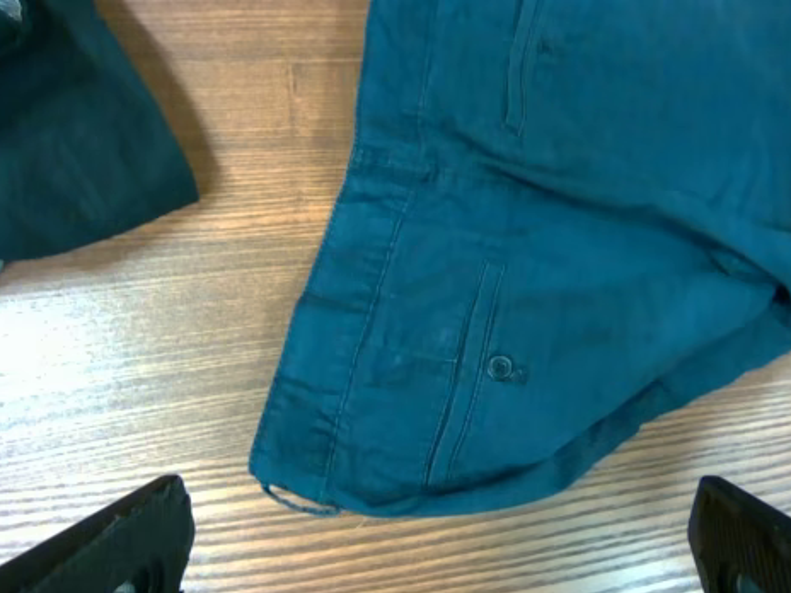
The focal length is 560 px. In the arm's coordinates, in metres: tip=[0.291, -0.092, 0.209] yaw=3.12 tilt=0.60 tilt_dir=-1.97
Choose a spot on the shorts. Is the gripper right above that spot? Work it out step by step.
Shorts: at (652, 169)
Spot straight below the gripper: (346, 406)
Error right in the picture: about 0.193 m
Error up in the picture: about 0.153 m
Picture right, in the arm's axes = (cos(yaw), sin(yaw)) = (cos(3.12), sin(3.12)) = (-1.000, 0.022)
Picture up, in the arm's axes = (-sin(yaw), cos(yaw)) = (-0.022, -1.000)
Move = error right * picture right + error up * picture up = 0.193 * (-1.000, 0.022) + 0.153 * (-0.022, -1.000) = (-0.196, -0.149) m
New position = tip + move = (0.291, -0.092) + (-0.196, -0.149) = (0.095, -0.241) m
Length of the move = sqrt((-0.196)^2 + (-0.149)^2) = 0.246 m
Lined up (within 0.02 m)? 0.246 >= 0.02, so no
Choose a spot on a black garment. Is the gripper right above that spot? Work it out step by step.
Black garment: at (45, 164)
Spot straight below the gripper: (346, 406)
Error right in the picture: about -0.136 m
Error up in the picture: about 0.108 m
Picture right, in the arm's axes = (cos(yaw), sin(yaw)) = (cos(3.12), sin(3.12)) = (-1.000, 0.022)
Picture up, in the arm's axes = (-sin(yaw), cos(yaw)) = (-0.022, -1.000)
Move = error right * picture right + error up * picture up = -0.136 * (-1.000, 0.022) + 0.108 * (-0.022, -1.000) = (0.134, -0.111) m
New position = tip + move = (0.291, -0.092) + (0.134, -0.111) = (0.425, -0.203) m
Length of the move = sqrt(0.134^2 + (-0.111)^2) = 0.174 m
Lined up (within 0.02 m)? 0.174 >= 0.02, so no
